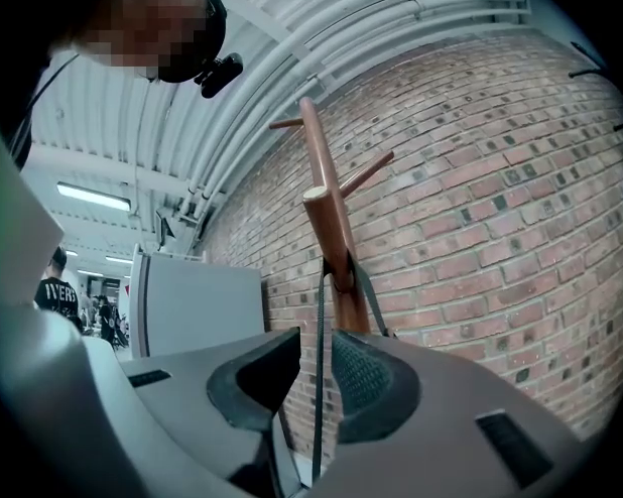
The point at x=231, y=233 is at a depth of 130.8 centimetres.
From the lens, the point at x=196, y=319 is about 44.2 centimetres away.
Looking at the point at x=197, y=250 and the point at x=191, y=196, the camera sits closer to the point at x=191, y=196.
